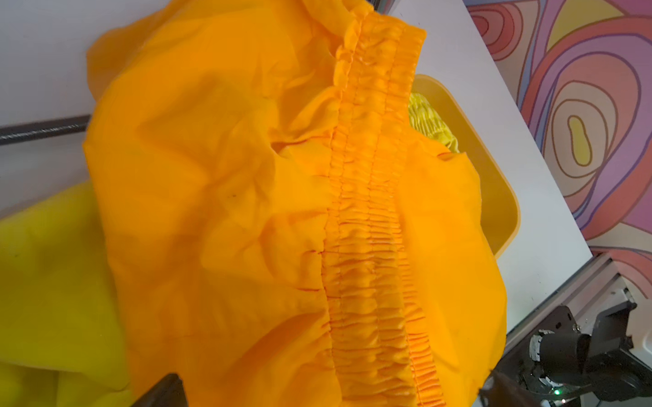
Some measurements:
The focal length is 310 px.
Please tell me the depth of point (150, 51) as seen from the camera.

Roughly 0.171 meters.

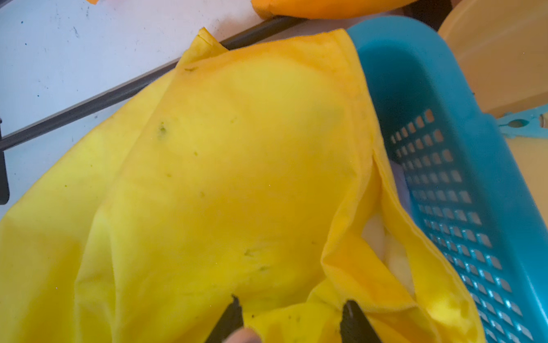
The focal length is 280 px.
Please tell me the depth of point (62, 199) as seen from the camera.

Roughly 0.211 meters.

